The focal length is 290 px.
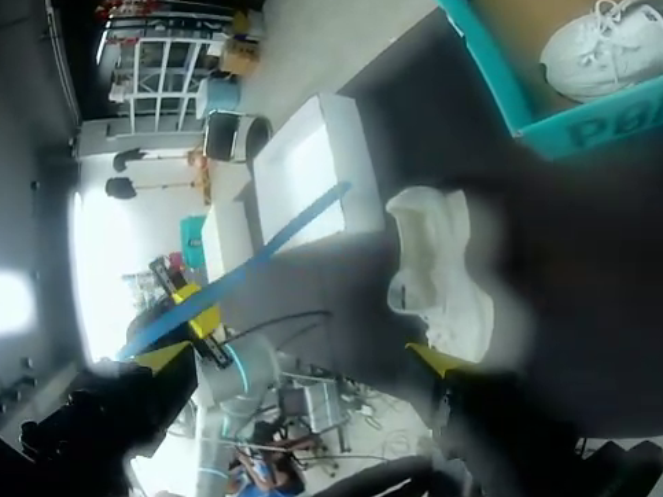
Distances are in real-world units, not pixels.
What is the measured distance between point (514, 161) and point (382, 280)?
0.35m

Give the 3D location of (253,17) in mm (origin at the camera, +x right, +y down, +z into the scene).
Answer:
(-836, -2710, 2496)

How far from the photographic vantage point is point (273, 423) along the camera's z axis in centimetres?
303.3

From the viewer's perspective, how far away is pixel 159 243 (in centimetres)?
399.4

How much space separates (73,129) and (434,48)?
556.1 cm

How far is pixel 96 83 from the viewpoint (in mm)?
2981

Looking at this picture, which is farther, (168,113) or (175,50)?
(168,113)

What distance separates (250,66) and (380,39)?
2031 mm

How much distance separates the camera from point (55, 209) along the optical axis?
302.0 cm

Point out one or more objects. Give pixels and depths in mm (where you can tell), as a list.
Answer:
- shoe (442, 276): 358 mm
- shoebox (614, 111)

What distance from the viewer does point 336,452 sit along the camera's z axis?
7.620 feet

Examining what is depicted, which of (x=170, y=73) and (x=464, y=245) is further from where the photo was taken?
(x=170, y=73)

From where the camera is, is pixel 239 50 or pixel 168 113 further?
pixel 168 113

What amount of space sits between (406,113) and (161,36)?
323.1 centimetres

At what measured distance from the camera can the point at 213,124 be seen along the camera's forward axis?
4.847 ft

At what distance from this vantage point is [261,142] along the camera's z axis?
1.53 meters

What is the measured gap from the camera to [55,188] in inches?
118.65

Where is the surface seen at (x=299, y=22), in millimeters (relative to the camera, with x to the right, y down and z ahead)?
(-220, -1965, 1951)
